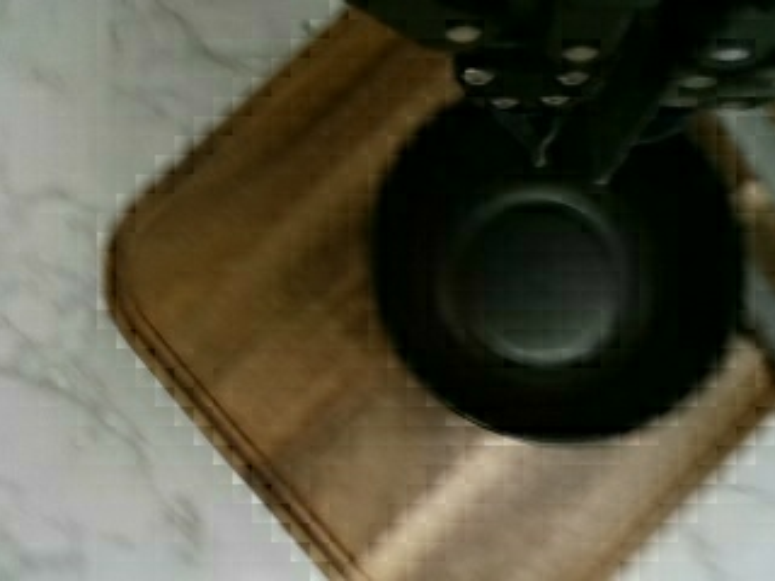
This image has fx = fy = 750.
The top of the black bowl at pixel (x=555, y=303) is 0.075m above the counter.
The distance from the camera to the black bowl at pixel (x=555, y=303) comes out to 0.390m.
